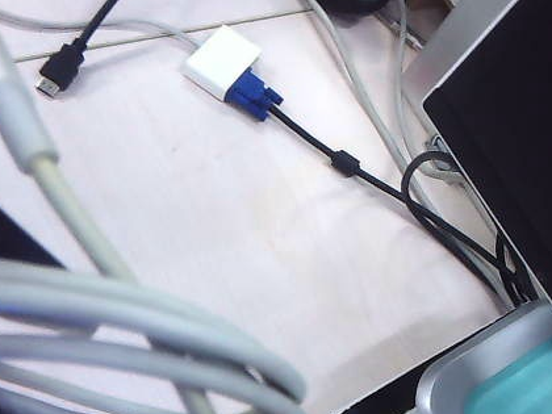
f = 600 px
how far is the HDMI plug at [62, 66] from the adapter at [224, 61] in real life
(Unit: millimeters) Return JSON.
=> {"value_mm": 123}
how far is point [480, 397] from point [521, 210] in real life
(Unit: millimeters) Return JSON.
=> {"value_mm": 120}
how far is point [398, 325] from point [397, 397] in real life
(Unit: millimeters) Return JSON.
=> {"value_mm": 88}
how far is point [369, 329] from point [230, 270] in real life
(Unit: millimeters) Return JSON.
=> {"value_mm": 113}
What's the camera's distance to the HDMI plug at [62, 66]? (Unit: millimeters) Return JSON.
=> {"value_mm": 441}
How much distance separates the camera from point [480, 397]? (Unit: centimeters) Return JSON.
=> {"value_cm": 33.0}
